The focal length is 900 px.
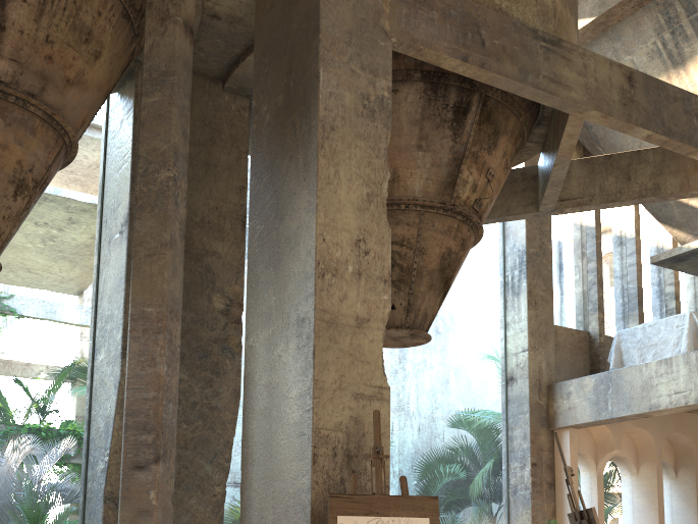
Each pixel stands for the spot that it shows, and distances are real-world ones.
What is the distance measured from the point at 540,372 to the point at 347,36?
8.63 metres

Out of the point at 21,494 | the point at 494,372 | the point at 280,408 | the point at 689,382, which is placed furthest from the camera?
the point at 494,372

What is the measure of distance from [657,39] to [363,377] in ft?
33.4

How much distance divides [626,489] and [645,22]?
135 feet

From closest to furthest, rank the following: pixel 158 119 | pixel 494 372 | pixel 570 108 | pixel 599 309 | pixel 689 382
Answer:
pixel 158 119 → pixel 570 108 → pixel 689 382 → pixel 599 309 → pixel 494 372

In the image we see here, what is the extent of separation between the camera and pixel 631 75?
10.1 metres

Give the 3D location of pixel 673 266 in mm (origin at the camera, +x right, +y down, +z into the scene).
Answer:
(5370, 113, 15402)

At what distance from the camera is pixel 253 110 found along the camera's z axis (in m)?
7.58

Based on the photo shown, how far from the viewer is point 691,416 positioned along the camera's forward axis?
15419 mm

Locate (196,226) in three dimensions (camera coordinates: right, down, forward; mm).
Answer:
(-1646, -371, 9786)

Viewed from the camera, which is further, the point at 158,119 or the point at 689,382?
the point at 689,382

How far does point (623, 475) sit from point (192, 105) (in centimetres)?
4624

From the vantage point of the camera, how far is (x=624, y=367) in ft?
42.8

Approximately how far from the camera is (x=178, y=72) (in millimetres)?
7739

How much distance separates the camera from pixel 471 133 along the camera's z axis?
9825 mm

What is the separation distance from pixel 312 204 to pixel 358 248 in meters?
0.44

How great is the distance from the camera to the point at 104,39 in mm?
8278

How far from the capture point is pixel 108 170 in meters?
10.3

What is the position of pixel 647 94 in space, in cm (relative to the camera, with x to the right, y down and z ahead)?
(315, -172, 1014)

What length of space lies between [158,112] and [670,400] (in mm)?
8117

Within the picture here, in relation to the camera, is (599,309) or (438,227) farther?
(599,309)

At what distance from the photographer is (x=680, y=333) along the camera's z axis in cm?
1316
